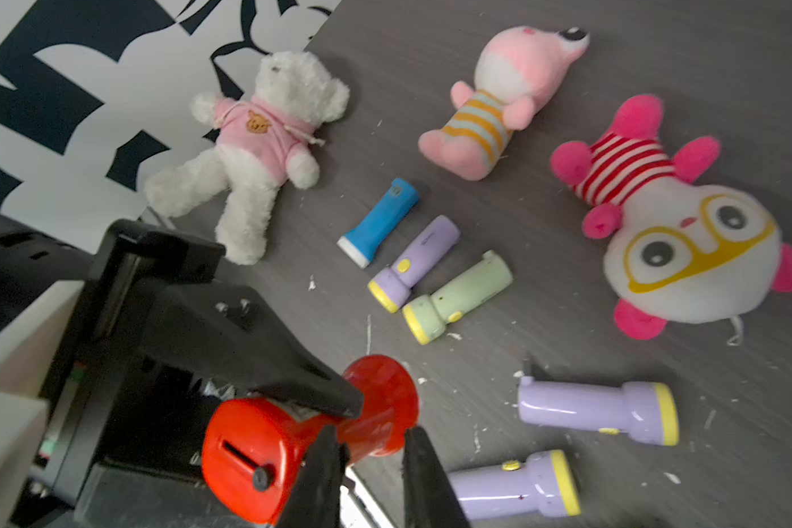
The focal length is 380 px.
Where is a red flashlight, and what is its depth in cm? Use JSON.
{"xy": [262, 434], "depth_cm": 12.5}
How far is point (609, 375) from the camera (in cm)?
36.3
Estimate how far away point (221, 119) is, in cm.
55.4
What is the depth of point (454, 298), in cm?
40.5
